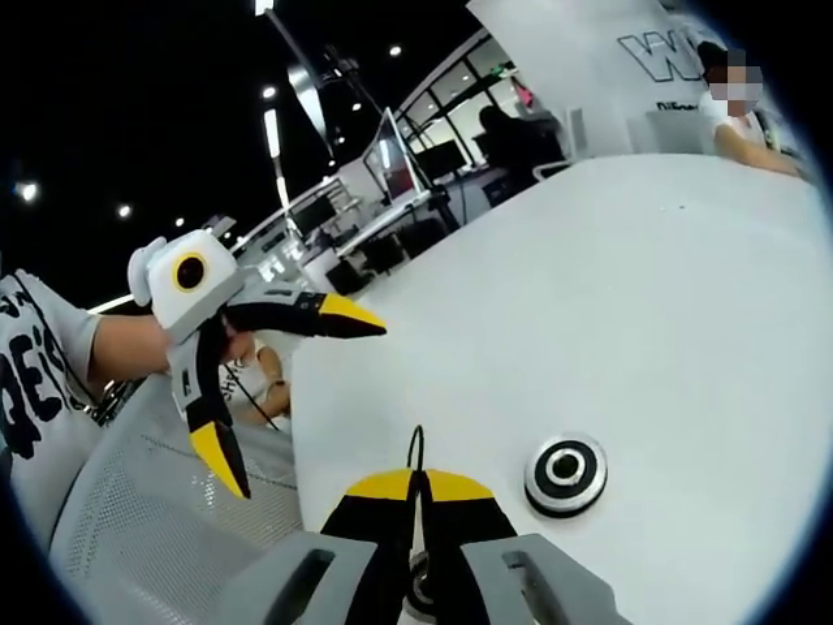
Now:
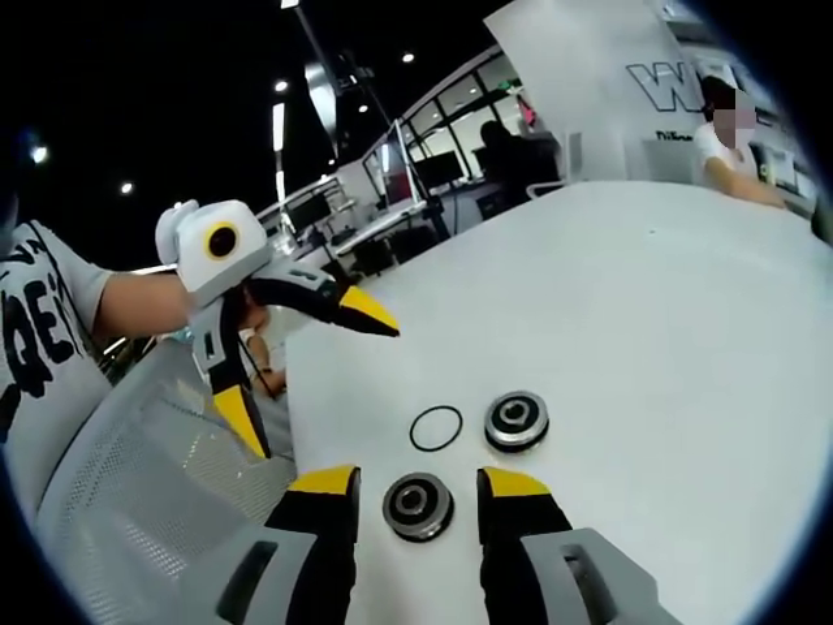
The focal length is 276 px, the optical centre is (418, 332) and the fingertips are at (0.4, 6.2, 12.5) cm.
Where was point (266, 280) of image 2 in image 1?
[243, 305]
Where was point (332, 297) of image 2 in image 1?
[311, 308]
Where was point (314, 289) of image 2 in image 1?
[292, 304]
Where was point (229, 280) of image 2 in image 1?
[204, 311]
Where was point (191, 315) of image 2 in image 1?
[170, 353]
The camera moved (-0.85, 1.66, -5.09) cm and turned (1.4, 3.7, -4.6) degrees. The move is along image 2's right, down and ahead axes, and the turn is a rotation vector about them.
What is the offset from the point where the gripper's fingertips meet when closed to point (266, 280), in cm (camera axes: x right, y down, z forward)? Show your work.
In image 1: (243, 305)
Lens distortion: too large to triangulate
Estimated depth: about 19.3 cm
Right of the camera: about -12.1 cm
Down from the camera: about -4.2 cm
Offset = (right, down, depth) - fingertips = (-12.1, -4.2, 19.3) - (0.4, 6.2, 12.5) = (-12.5, -10.4, 6.8) cm
Between the fingers? no
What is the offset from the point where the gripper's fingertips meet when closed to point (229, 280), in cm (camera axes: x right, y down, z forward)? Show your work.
In image 1: (204, 311)
Lens distortion: too large to triangulate
Estimated depth: about 17.4 cm
Right of the camera: about -14.5 cm
Down from the camera: about -4.0 cm
Offset = (right, down, depth) - fingertips = (-14.5, -4.0, 17.4) - (0.4, 6.2, 12.5) = (-14.9, -10.2, 4.9) cm
Between the fingers? no
